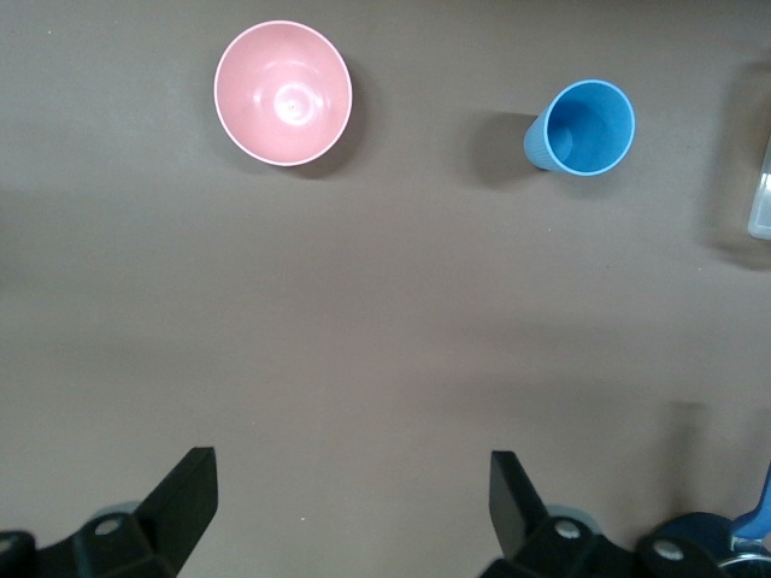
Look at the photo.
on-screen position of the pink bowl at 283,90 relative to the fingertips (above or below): Above.
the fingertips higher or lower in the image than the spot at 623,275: Lower.
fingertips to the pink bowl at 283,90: Left by 9.8 cm, then up by 23.4 cm, then forward by 36.5 cm.
